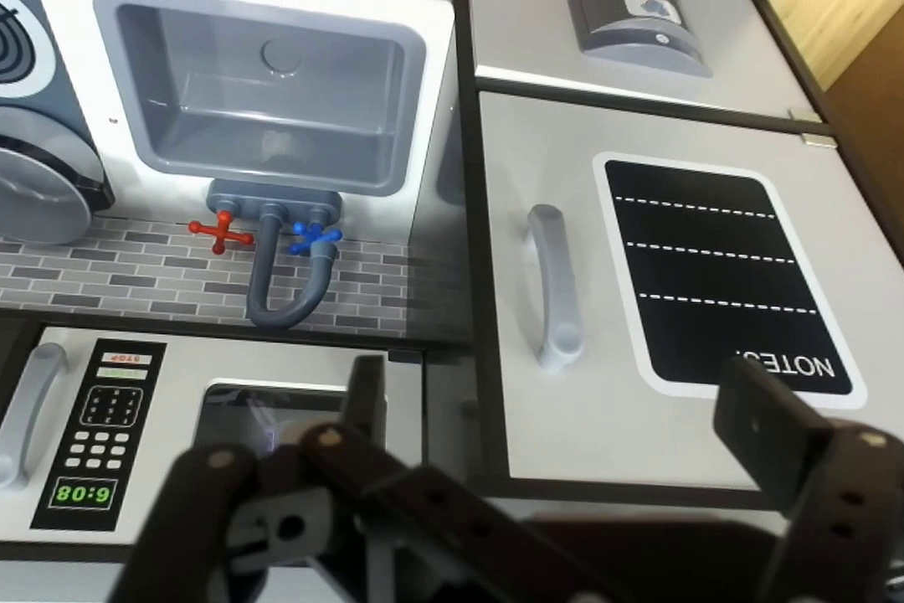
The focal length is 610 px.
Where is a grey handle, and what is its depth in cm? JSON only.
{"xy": [2, 471], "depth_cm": 36.5}
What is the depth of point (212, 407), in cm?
44.6
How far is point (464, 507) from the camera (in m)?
0.089
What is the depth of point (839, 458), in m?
0.105
